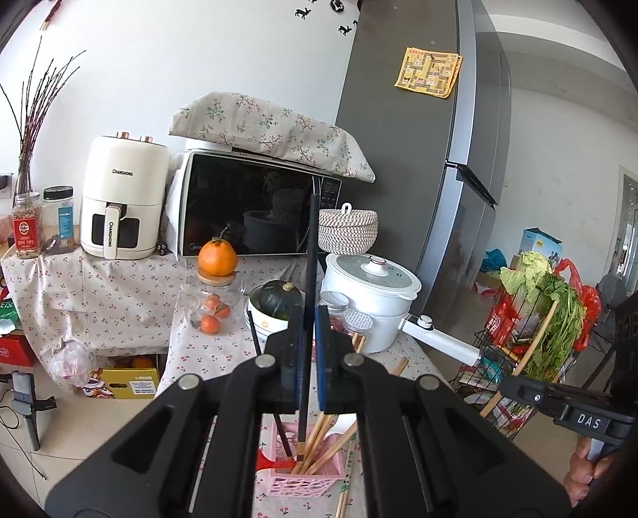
(1) What's the 3D distance the surface at <450, 298> to the surface at <190, 148> in m? Use a full sentence.
Solution: The vector from the surface at <450, 298> to the surface at <190, 148> has a length of 1.083 metres.
(2) Estimate the camera's range to the surface at <281, 408>. Use m. Use a full sentence.
Solution: The z-distance from the camera to the surface at <281, 408> is 0.066 metres.
(3) If you stretched a string from the surface at <115, 299> straight to the surface at <363, 307>, how long would it be in m? Use a full sentence.
Solution: Going straight from the surface at <115, 299> to the surface at <363, 307> covers 0.585 metres.
(4) What's the camera depth reading for the surface at <190, 148> in m? Use a full sentence.
Solution: From the lens, the surface at <190, 148> is about 0.492 metres away.
(5) Is the camera more than 0.9 metres away from the surface at <363, 307>? True or false?
Solution: false
(6) Is it the surface at <450, 298> or the surface at <269, 210> that's closer to the camera? Use a full sentence.
Solution: Out of the surface at <450, 298> and the surface at <269, 210>, closest to the camera is the surface at <269, 210>.
(7) What is the depth value of the surface at <104, 309> in m? Use a full sentence.
Solution: The range from the camera to the surface at <104, 309> is 0.433 metres.
